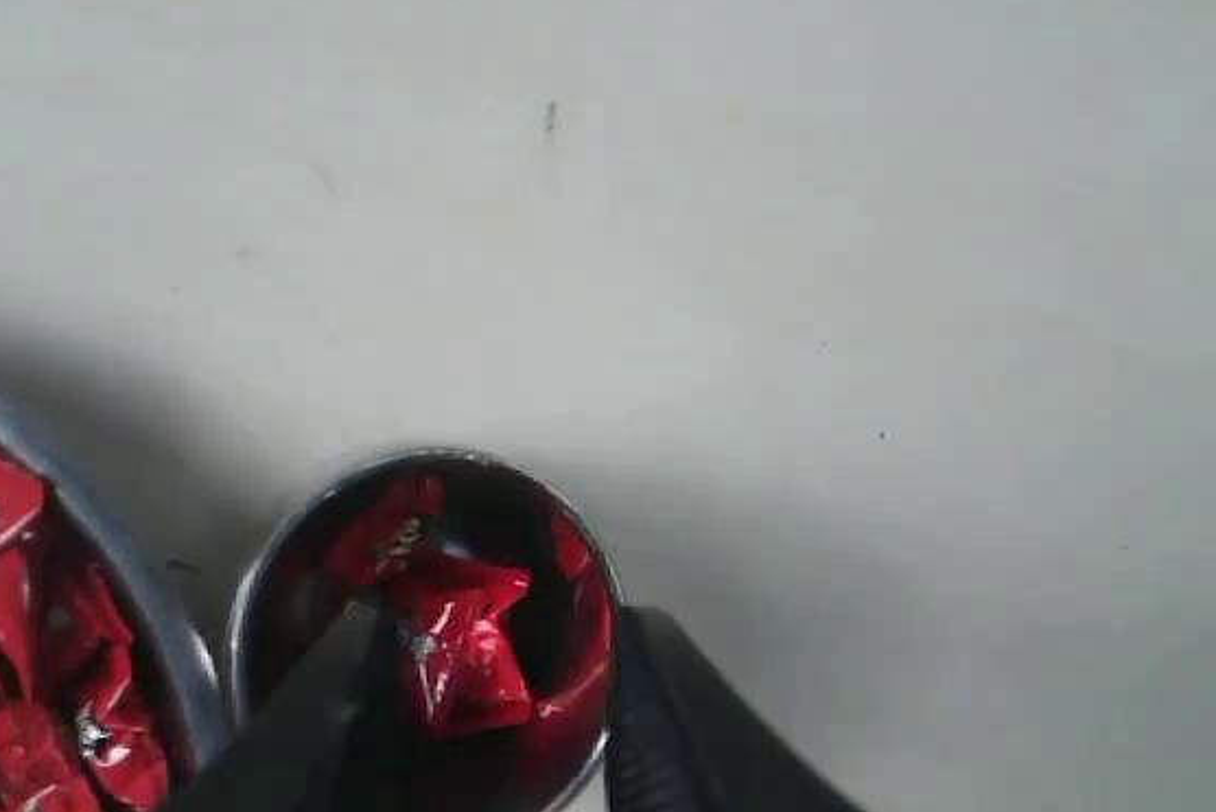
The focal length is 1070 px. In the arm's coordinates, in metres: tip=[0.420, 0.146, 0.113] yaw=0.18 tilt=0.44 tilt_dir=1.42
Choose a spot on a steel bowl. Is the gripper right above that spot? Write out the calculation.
Steel bowl: at (182, 690)
Where the gripper would land: (423, 580)
Error right in the image ≈ -0.046 m
Error up in the image ≈ -0.020 m
Image right, in the arm's axes = (cos(yaw), sin(yaw)) = (cos(0.18), sin(0.18)) = (0.984, 0.179)
Image up, in the arm's axes = (-sin(yaw), cos(yaw)) = (-0.179, 0.984)
Move = error right × image right + error up × image up = -0.046 × (0.984, 0.179) + (-0.020) × (-0.179, 0.984) = (-0.042, -0.028) m
Target = tip + move = (0.420, 0.146) + (-0.042, -0.028) = (0.378, 0.118) m
Distance to move = √((-0.042)² + (-0.028)²) = 0.050 m
Lined up (within 0.02 m)? 0.050 ≥ 0.02, so no
